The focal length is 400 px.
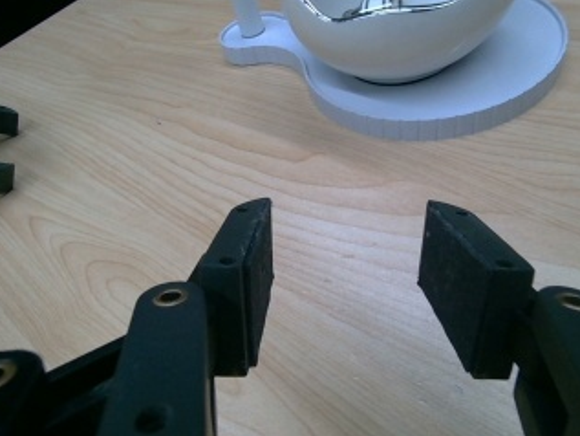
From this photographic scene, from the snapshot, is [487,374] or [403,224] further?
[403,224]

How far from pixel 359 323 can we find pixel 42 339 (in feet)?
0.537

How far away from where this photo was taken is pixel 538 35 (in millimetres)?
235

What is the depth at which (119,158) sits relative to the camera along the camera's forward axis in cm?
29.3

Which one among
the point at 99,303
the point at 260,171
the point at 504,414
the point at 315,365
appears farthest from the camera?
the point at 260,171

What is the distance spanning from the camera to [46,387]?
6.3cm

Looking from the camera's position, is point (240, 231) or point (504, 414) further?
point (504, 414)

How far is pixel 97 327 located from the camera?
209mm

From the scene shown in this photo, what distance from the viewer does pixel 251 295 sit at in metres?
0.078

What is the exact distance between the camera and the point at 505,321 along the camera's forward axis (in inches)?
2.87

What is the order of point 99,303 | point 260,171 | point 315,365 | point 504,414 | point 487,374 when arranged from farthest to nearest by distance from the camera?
point 260,171 → point 99,303 → point 315,365 → point 504,414 → point 487,374

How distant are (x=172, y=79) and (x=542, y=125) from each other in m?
0.281

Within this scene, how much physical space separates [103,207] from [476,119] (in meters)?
0.233

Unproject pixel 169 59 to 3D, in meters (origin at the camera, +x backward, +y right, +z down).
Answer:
(-0.367, -0.109, -0.144)

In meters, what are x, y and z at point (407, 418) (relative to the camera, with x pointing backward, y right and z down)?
(-0.145, 0.044, 0.074)

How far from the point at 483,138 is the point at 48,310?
0.257 meters

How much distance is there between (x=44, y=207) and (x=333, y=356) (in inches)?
8.95

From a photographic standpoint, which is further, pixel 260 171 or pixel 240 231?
pixel 260 171

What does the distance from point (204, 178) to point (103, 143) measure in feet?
0.353

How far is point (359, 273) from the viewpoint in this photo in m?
0.185

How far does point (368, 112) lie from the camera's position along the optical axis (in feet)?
0.758

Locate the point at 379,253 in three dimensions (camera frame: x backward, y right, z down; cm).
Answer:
(-18.9, 4.3, 1.7)

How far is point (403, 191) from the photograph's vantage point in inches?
8.15
